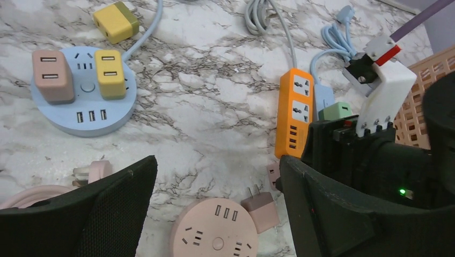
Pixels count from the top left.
<question>In a depth map from this camera where larger values mean farther, would the orange power strip have a larger value than the plug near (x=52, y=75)?</question>
<answer>Yes</answer>
<question>If the plug swapped spots with whatever lies at the centre of the frame, would the plug head left or right?</question>
<answer>Right</answer>
<question>Moving the plug the greatest distance sideways to touch a side border, which border, left or right, would it touch?</question>
<answer>Right</answer>
<question>If both were the same real size, which would look bigger in the photo: the orange power strip or the plug?</question>
<answer>The plug</answer>
